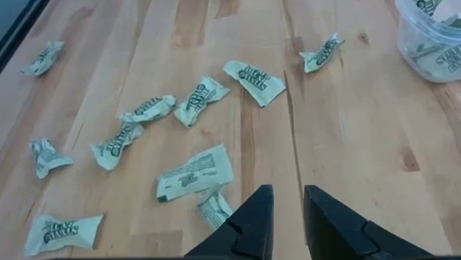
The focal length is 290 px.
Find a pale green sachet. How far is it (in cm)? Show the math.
Pixel: (106, 151)
Opposite edges: (96, 160), (142, 128)
Apparent size = sqrt((142 - 96)**2 + (160 - 128)**2) = 56 px
Physical size ~ 4.7 cm
Depth = focal length * physical size / apparent size = 290 * 4.7 / 56 = 24.3 cm
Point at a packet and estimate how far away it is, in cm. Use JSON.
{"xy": [263, 85], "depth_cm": 26.7}
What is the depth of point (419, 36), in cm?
22.7
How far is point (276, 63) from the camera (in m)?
0.29
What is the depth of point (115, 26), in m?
0.39
